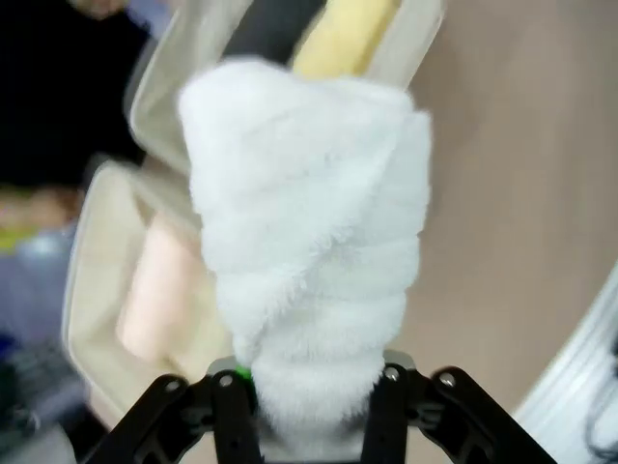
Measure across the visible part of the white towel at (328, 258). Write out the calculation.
True size ≈ 6.3 cm
Edge pixels: (204, 258), (419, 258)
Apparent size = 419 − 204 = 215 px
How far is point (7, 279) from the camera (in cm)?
165.8
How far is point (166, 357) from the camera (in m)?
0.465
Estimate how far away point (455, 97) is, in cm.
32.5
